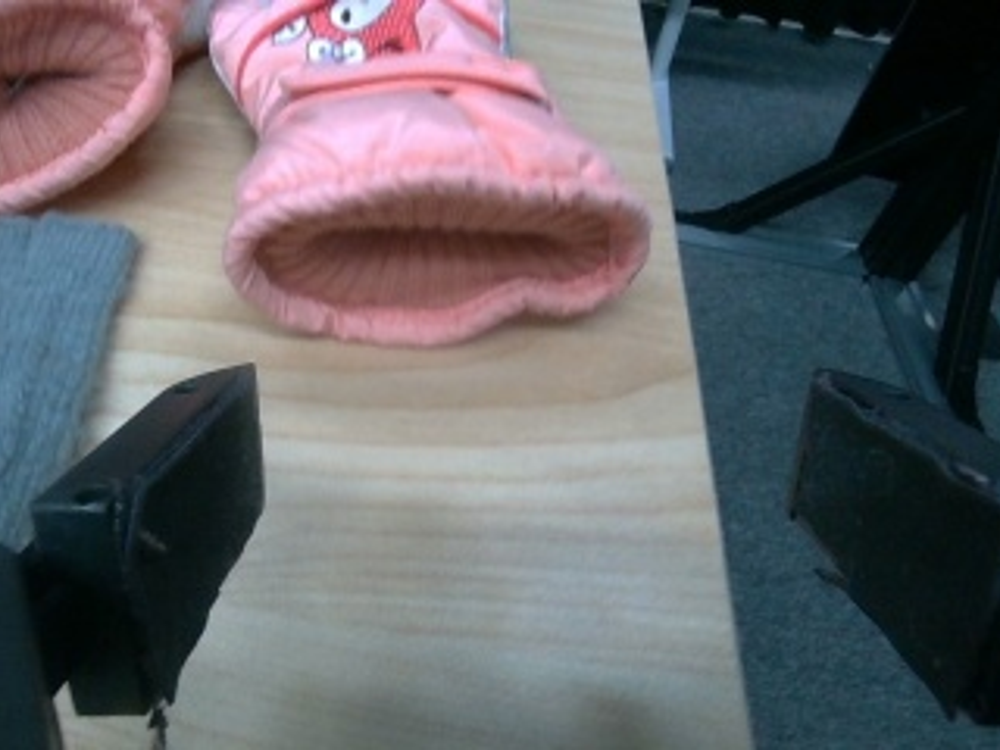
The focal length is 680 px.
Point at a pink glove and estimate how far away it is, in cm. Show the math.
Position in the image: (442, 217)
Edge pixels: (245, 173), (614, 173)
Size in the image = 614 - 245 = 369 px
Physical size: about 8.0 cm
Distance = focal length * physical size / size in the image = 680 * 8.0 / 369 = 14.7 cm
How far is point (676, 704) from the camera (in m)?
0.124
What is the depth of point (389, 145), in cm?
14.1
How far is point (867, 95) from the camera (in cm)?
109.6
